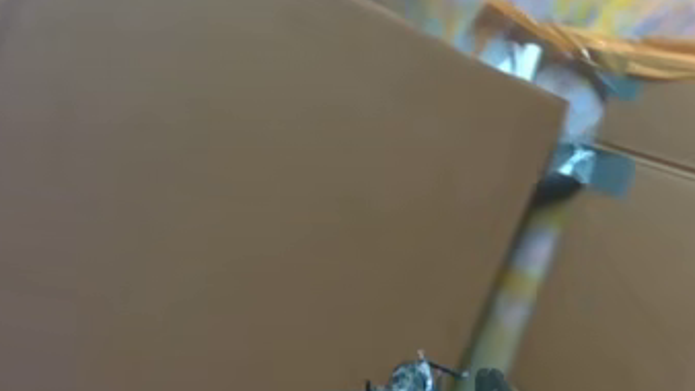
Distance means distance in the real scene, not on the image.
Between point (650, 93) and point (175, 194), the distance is 0.495m.
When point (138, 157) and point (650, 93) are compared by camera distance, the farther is point (650, 93).
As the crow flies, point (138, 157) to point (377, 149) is 0.191m.
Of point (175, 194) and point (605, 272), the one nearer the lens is point (175, 194).
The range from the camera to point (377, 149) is 0.584m.
